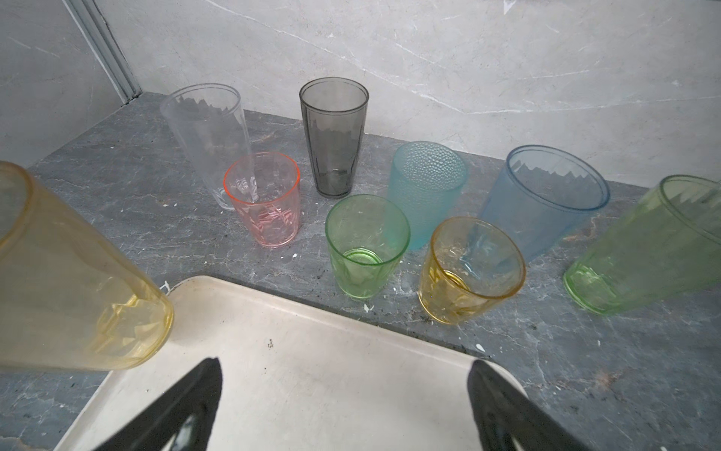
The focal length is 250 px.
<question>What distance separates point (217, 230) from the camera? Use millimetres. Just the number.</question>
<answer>348</answer>
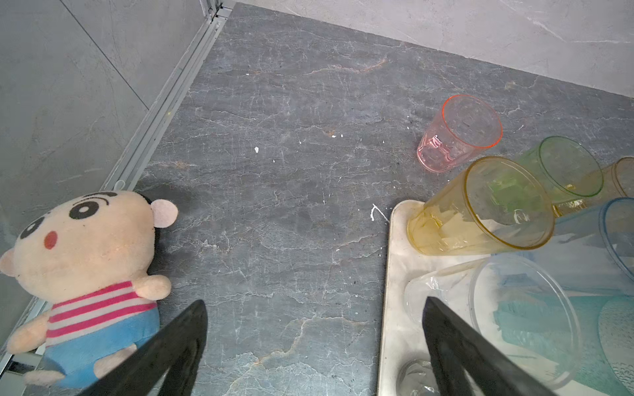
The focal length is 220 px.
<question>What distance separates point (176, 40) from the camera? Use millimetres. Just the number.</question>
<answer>439</answer>
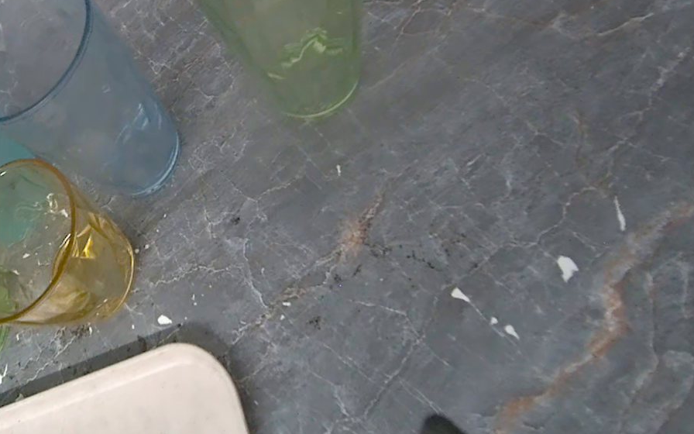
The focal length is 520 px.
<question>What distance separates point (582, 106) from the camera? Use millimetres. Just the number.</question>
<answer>319</answer>
